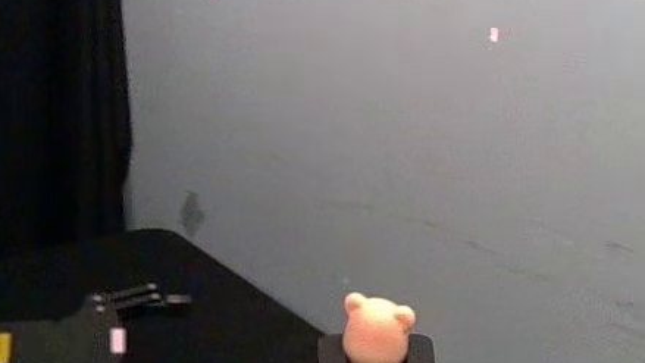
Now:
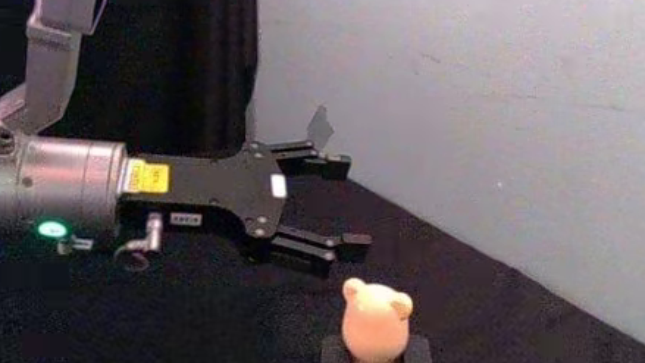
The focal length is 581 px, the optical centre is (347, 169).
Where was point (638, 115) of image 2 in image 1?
[444, 231]
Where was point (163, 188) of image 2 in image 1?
[3, 360]
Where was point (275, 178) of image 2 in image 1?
[115, 333]
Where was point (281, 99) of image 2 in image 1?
[154, 180]
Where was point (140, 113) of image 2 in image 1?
[9, 200]
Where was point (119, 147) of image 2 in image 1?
out of view
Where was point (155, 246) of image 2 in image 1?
out of view
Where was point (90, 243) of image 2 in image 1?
out of view
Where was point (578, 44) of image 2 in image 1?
[396, 166]
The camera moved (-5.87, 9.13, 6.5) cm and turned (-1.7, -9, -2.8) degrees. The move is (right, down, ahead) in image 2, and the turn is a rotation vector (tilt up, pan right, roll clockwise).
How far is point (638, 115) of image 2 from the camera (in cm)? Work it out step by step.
Same point in image 1: (444, 231)
Lens distortion: small
With the camera's turn undone = (444, 231) rotated by (1.7, 9, 2.8) degrees = (538, 223)
Disparity in y = 223 − 115 = 108 px
Pixels from centre = 223 − 169 = 54 px
Depth = (focal length × move down − pixels from centre × move ahead) ÷ disparity = (581 × 9.13 − 54 × 6.5) ÷ 108 = (5304.53 − 351) ÷ 108 = 4953.53 ÷ 108 = 45.9 cm
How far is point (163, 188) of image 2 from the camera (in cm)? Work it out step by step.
Same point in image 1: (3, 360)
Lens distortion: small
With the camera's turn undone = (3, 360) rotated by (1.7, 9, 2.8) degrees = (111, 314)
Disparity in y = 314 − 188 = 126 px
Pixels from centre = 314 − 169 = 145 px
Depth = (focal length × move down − pixels from centre × move ahead) ÷ disparity = (581 × 9.13 − 145 × 6.5) ÷ 126 = (5304.53 − 942.5) ÷ 126 = 4362.03 ÷ 126 = 34.6 cm
